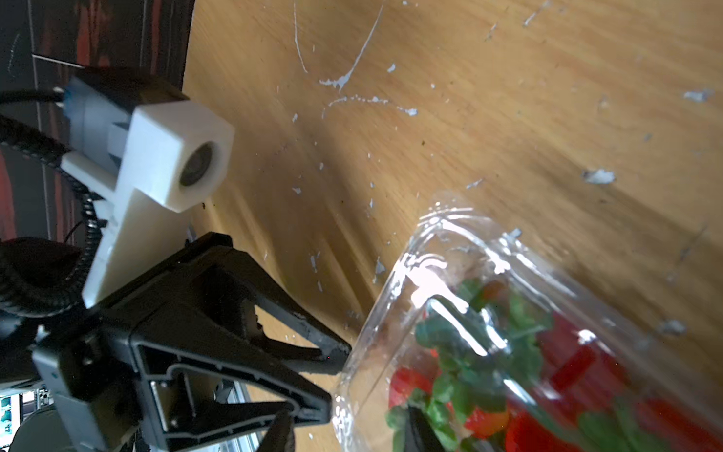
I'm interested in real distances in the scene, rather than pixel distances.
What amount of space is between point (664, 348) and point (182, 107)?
162mm

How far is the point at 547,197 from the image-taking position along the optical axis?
0.363ft

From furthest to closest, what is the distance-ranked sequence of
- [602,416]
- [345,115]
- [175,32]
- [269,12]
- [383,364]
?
[175,32] > [269,12] > [345,115] > [383,364] > [602,416]

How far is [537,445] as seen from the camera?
9.4cm

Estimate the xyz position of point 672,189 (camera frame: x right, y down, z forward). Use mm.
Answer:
(78, -8, 90)

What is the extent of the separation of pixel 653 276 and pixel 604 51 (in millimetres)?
60

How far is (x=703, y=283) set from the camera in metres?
0.086

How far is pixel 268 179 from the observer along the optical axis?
9.80 inches

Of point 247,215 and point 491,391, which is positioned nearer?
point 491,391

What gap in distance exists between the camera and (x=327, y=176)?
0.644 feet

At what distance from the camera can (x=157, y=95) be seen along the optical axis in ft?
0.375

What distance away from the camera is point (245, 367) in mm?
127

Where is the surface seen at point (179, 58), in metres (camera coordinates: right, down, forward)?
(-0.270, -0.229, 0.473)

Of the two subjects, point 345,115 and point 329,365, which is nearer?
point 329,365

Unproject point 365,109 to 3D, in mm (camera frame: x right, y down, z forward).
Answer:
(1, -55, 172)

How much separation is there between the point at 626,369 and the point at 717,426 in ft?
0.060

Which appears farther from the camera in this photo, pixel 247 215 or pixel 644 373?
pixel 247 215

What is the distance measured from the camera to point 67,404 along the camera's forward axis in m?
0.113

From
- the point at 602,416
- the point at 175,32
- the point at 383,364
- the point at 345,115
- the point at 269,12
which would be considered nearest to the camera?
the point at 602,416

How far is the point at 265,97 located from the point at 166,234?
0.477ft

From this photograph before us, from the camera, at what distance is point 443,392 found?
0.116 m

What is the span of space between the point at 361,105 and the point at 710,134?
0.127 m

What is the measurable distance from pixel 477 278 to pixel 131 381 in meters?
0.144
